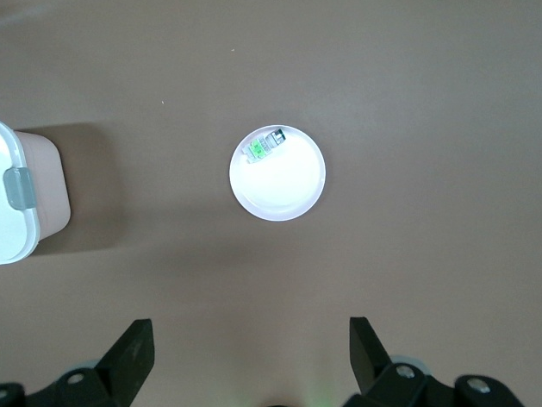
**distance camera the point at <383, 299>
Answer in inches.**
27.3

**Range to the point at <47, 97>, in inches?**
25.7

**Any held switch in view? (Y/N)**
N

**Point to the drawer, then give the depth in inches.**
No drawer in this image

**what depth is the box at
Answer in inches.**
20.6

